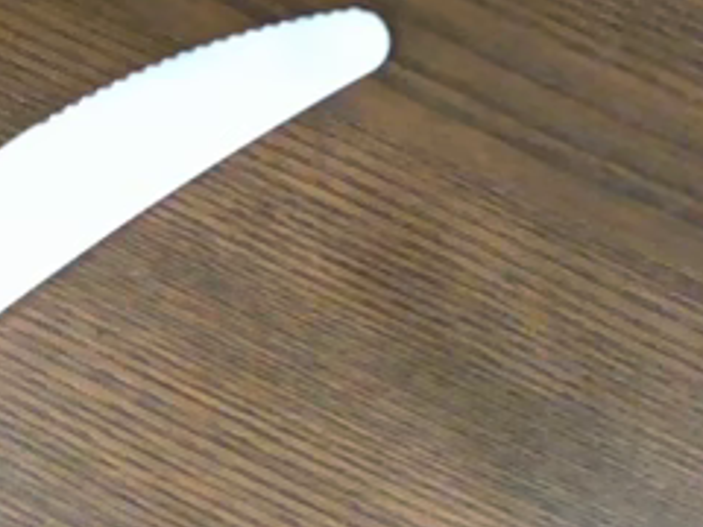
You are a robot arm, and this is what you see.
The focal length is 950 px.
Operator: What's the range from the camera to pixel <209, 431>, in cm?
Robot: 16.1
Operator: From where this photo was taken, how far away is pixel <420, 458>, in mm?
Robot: 162
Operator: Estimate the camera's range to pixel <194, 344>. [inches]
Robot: 6.3
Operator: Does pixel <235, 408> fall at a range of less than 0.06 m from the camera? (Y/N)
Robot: N
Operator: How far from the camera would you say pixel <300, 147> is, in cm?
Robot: 16.0
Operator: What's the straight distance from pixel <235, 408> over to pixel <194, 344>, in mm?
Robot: 13
